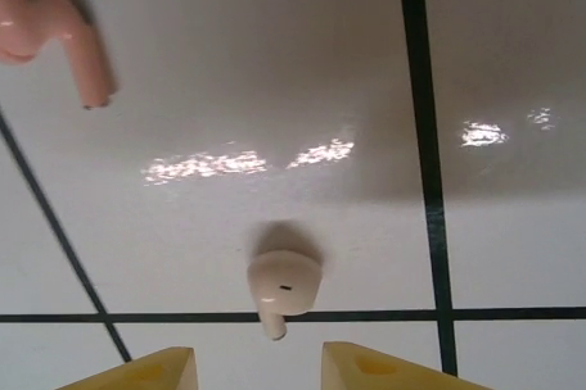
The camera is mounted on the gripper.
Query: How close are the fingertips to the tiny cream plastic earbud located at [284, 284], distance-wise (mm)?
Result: 31
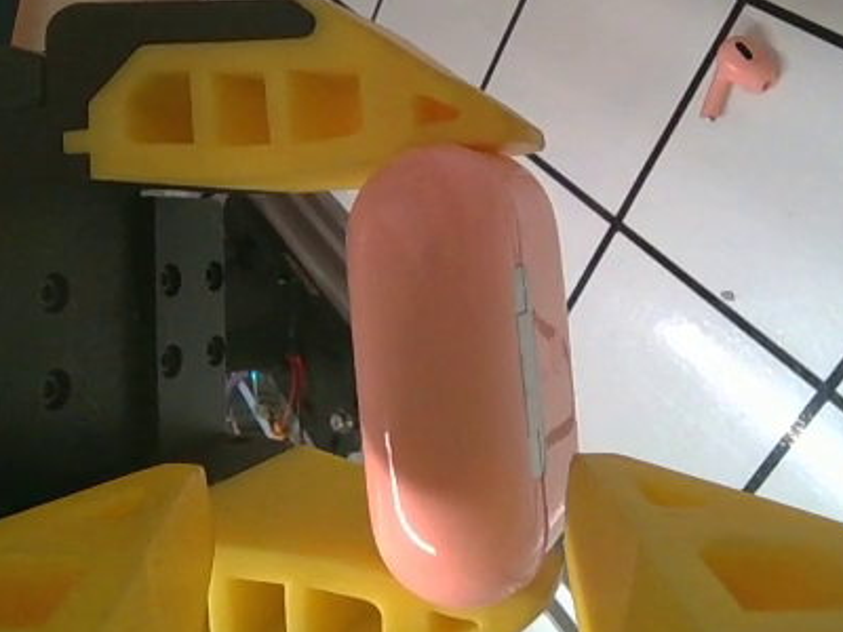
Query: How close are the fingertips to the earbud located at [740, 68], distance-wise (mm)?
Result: 251
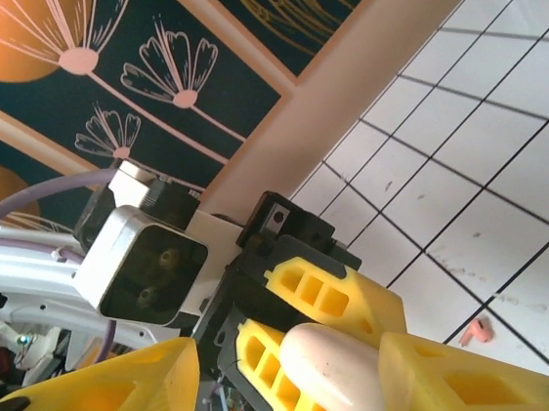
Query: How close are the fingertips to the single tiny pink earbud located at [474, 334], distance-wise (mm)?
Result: 336
